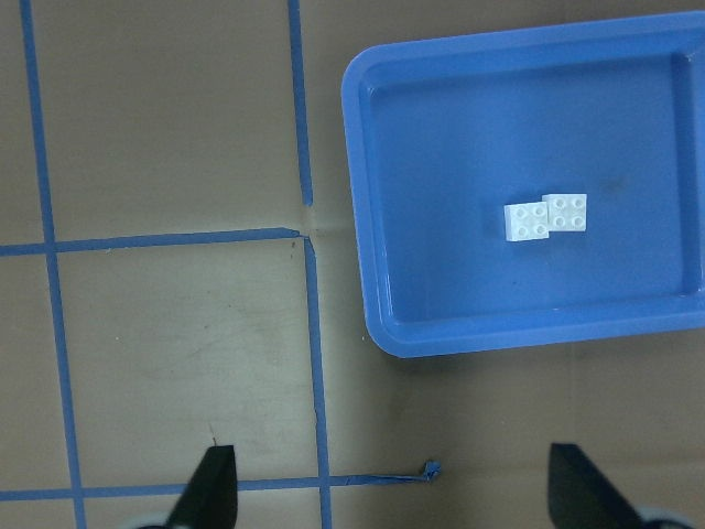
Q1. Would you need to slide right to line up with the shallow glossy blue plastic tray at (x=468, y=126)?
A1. yes

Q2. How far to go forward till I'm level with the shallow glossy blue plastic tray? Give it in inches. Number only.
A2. 12.5

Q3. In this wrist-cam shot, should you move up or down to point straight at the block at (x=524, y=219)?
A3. up

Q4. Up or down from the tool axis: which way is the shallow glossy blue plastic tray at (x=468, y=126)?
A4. up

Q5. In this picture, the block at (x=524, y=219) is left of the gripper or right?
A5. right

